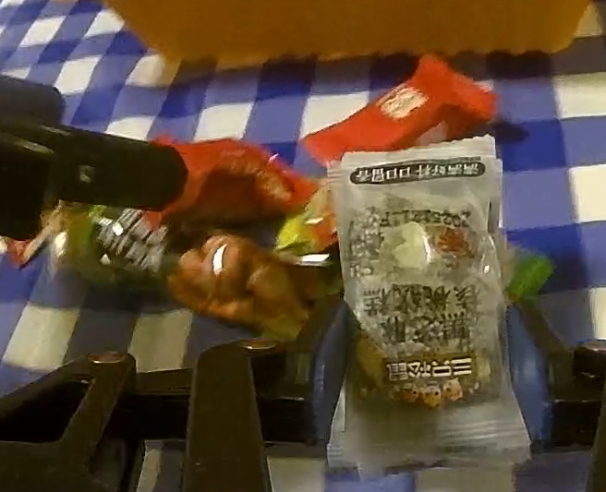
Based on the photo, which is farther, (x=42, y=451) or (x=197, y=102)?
(x=197, y=102)

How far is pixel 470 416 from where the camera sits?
0.467ft

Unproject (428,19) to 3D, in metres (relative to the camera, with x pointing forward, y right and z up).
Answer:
(0.284, 0.053, 0.098)

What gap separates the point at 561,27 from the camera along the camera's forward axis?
0.269m

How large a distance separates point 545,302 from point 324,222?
8.2 centimetres

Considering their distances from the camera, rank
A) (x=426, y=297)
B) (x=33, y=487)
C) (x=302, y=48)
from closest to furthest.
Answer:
1. (x=33, y=487)
2. (x=426, y=297)
3. (x=302, y=48)

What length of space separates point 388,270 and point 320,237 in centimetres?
8.7

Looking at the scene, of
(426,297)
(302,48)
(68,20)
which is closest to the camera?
(426,297)

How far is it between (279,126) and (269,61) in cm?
5.1

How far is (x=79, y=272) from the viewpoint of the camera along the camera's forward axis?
11.07 inches

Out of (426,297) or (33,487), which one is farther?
(426,297)

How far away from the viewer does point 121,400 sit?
0.086 meters

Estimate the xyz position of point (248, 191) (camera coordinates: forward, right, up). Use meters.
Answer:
(0.253, -0.020, 0.020)

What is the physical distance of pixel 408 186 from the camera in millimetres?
166

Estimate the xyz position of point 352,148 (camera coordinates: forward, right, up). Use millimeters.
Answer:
(257, 18, 37)

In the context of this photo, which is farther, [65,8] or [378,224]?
[65,8]

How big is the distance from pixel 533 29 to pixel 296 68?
0.383 feet

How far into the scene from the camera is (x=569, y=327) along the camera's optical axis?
0.207 meters

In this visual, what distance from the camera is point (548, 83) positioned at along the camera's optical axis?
0.280 meters

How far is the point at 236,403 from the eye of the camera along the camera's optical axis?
8.5 centimetres

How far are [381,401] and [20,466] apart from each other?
0.095 m

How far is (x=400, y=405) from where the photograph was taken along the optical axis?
147 mm

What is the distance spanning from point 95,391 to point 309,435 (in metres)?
0.032
